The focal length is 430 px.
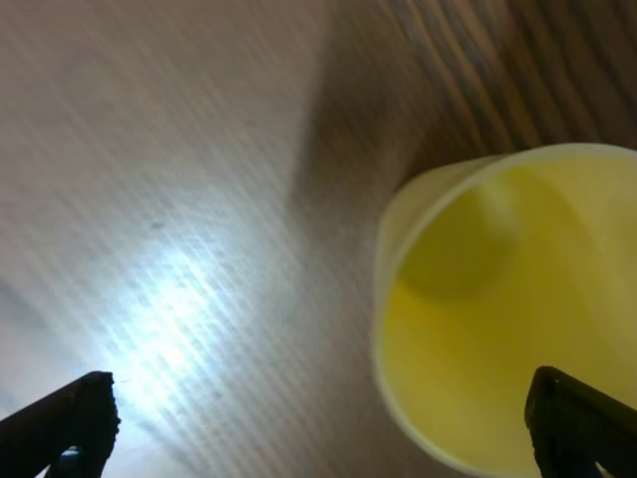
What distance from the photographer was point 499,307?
0.172 metres

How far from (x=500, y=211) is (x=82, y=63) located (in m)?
0.174

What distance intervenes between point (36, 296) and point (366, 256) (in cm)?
14.5

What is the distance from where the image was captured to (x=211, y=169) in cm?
17.3

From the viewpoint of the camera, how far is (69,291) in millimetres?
184

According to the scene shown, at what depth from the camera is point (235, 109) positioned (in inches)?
6.61

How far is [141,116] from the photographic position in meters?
0.168

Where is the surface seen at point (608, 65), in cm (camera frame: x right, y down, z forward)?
(10.9, -6.5, 16.3)

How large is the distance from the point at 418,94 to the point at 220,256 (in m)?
0.102

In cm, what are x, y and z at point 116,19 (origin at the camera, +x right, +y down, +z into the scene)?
(-7.6, -8.3, 16.0)

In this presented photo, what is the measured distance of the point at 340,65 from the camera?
164mm

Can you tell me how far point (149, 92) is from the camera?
0.544ft

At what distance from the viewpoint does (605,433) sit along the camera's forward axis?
0.068 m

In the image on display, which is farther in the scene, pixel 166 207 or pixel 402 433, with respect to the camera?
pixel 402 433

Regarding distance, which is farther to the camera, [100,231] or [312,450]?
[312,450]

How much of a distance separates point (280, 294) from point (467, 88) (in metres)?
0.111

